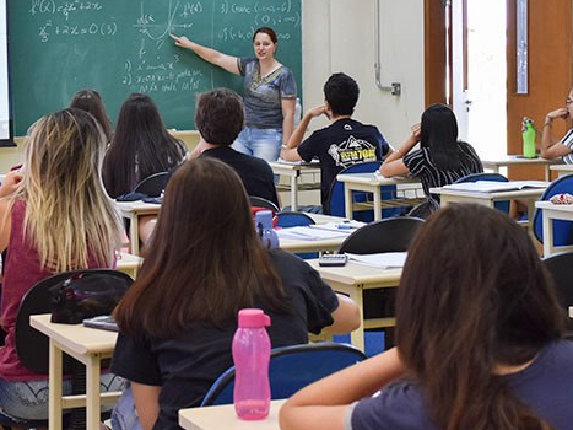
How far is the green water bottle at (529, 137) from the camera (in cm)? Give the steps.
Edge pixels: (528, 117), (529, 158)
Actual span ≈ 27.1 cm
Apparent span = √((529 - 528)² + (158 - 117)²) = 41 px
Focal length ≈ 1240 px
Depth = focal length × actual span / apparent span = 1240 × 27.1 / 41 = 819.6 cm
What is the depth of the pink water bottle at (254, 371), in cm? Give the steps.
Edge pixels: (251, 308), (251, 420)
Actual span ≈ 20.2 cm
Apparent span = 420 - 308 = 112 px
Depth = focal length × actual span / apparent span = 1240 × 20.2 / 112 = 223.6 cm
